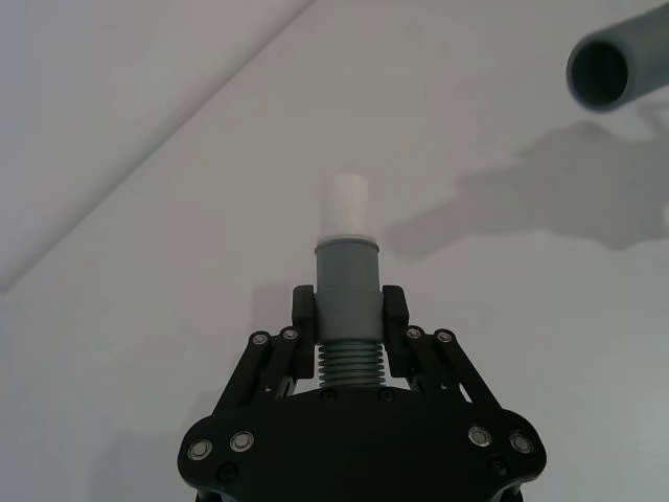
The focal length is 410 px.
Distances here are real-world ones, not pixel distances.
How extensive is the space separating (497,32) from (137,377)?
0.403 m

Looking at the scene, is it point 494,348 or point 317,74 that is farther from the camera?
point 317,74

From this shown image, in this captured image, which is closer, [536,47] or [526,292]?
[526,292]

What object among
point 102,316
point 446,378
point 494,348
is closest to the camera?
point 446,378

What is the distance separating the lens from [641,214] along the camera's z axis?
0.246 metres

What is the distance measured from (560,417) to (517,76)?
263mm

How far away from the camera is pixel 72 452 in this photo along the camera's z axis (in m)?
0.265

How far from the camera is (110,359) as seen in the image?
295mm

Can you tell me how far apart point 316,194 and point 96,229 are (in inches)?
7.48

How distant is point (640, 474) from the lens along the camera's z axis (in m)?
0.188

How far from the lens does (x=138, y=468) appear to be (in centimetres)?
25.3

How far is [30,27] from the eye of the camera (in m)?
0.246

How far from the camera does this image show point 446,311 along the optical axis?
255mm

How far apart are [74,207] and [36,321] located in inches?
3.73

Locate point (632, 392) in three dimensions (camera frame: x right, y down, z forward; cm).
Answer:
(14.7, 7.3, 20.2)

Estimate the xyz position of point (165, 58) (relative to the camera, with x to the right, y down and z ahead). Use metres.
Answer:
(-0.137, -0.150, 0.328)

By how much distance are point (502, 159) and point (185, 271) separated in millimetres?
254

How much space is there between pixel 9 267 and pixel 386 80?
1.145 feet

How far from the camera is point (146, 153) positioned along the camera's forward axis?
1.209ft

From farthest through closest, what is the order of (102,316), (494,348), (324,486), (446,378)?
(102,316), (494,348), (446,378), (324,486)

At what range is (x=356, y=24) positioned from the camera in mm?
402

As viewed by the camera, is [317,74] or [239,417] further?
[317,74]

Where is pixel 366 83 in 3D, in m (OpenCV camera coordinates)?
(0.027, -0.146, 0.371)
